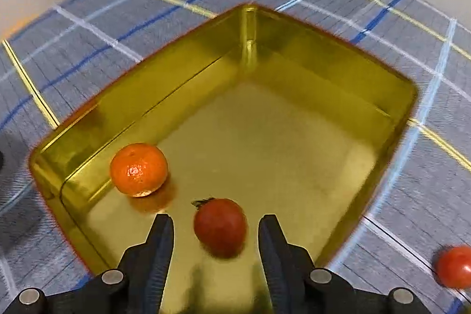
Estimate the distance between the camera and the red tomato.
about 15.1 cm
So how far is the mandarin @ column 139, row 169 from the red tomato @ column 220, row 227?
about 6.2 cm
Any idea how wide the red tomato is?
about 3.1 cm
